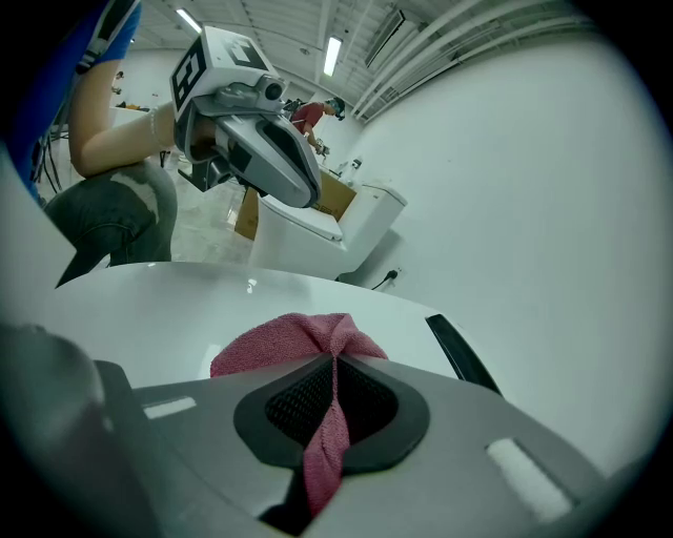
How much further away from here is pixel <306, 252> than the cloth at <283, 342>?
[A] 39.5 cm
[B] 58.3 cm
[C] 126.7 cm
[D] 85.9 cm
B
How much further away from here is pixel <347, 131> than pixel <299, 220>?
[A] 115.9 cm
[B] 247.9 cm
B
How much further away from here is pixel <357, 138> than pixel <286, 347>?
[A] 175.4 cm
[B] 100.6 cm
[C] 532.8 cm
[D] 305.7 cm
D
How much further away from here is pixel <333, 252> than pixel <416, 313>?
[A] 140.0 cm
[B] 80.1 cm
[C] 45.9 cm
C
Give an estimate of the distance between the cloth at <283, 342> and pixel <347, 131>.
[A] 454.5 cm
[B] 306.7 cm
A
Determine the distance from pixel <357, 138> to pixel <299, 220>.
[A] 262.9 cm
[B] 401.1 cm
B
